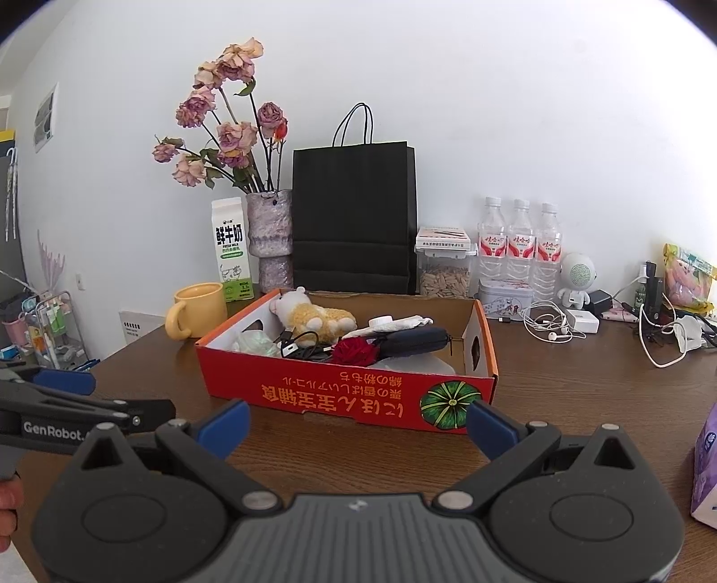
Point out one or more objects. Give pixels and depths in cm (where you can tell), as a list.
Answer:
- red cardboard box (314,395): 33.3 cm
- purple pack (706,471)
- dark pouch (412,341): 35.0 cm
- plush alpaca (314,316): 45.4 cm
- seed jar (444,269): 61.2 cm

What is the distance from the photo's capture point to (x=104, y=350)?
1.333 metres

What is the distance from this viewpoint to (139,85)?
764mm

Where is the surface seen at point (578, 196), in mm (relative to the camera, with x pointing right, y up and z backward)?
(471, 273, -564)

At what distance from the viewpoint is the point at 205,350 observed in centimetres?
34.9

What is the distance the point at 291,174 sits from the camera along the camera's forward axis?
742 mm

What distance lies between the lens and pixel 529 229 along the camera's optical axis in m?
0.598

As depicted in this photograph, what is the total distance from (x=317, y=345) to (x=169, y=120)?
932 mm

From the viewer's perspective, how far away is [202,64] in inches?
18.53

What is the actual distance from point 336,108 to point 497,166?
15.09 inches

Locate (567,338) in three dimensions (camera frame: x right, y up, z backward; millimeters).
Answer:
(364, -26, -501)

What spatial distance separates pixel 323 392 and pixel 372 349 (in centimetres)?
8.3

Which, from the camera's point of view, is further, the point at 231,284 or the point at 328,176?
the point at 231,284

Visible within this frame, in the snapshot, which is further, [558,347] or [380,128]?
[380,128]

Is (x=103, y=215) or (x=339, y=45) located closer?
(x=339, y=45)

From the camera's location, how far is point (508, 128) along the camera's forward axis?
56.3 cm

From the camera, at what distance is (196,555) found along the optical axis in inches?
1.51

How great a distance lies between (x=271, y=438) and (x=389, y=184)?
19.16 inches
